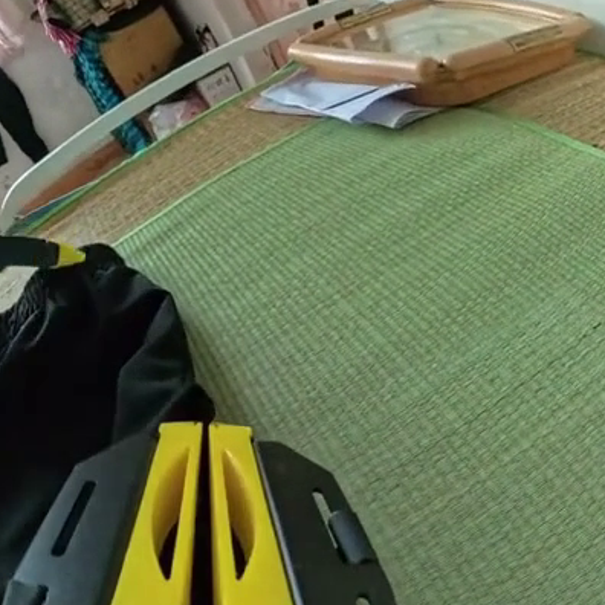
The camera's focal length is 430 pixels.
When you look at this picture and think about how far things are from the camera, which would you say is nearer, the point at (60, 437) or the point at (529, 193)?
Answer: The nearer one is the point at (60, 437).
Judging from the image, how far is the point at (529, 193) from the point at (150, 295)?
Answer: About 465 millimeters, straight-line.
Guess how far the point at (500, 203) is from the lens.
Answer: 505 millimeters or so.
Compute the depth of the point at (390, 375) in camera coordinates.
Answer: The camera is 378 millimeters from the point at (390, 375).
